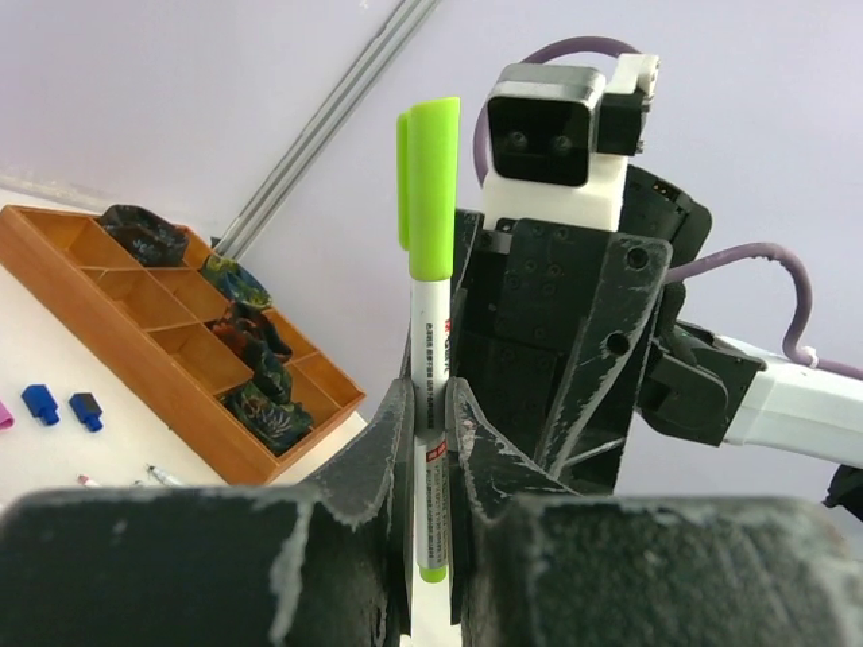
**Question:** Give the depth of the thin white pen barrel at x=429, y=297 relative to the camera.
**Answer:** 13 cm

**Question:** Width of the light green pen cap at x=426, y=154 greater than 3.1 cm? Return a boolean.
**Answer:** false

**Question:** Length of the light green pen cap at x=426, y=154 (longest side)?
**Answer:** 4 cm

